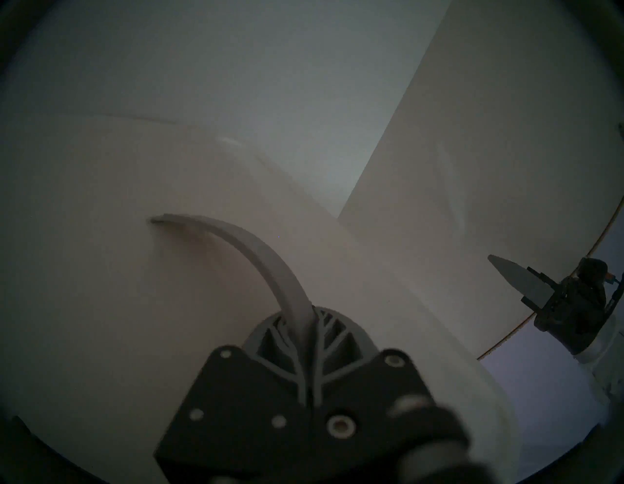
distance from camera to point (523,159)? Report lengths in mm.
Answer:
Maybe 395 mm.
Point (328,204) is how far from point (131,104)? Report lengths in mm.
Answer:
I get 501 mm.
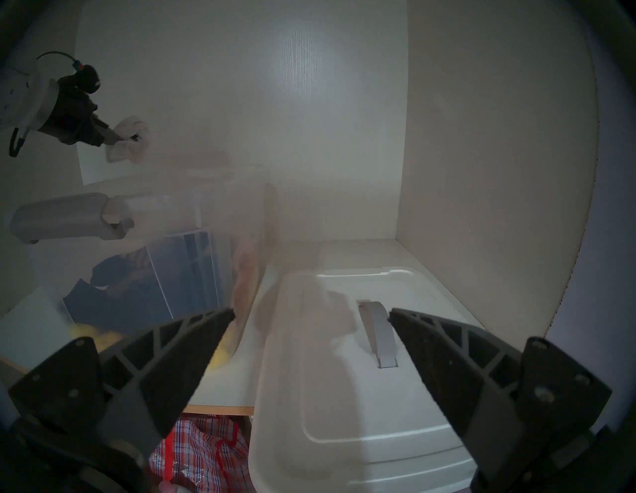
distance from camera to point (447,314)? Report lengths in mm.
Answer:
Maybe 379 mm.
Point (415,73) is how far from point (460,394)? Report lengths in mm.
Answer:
I get 699 mm.
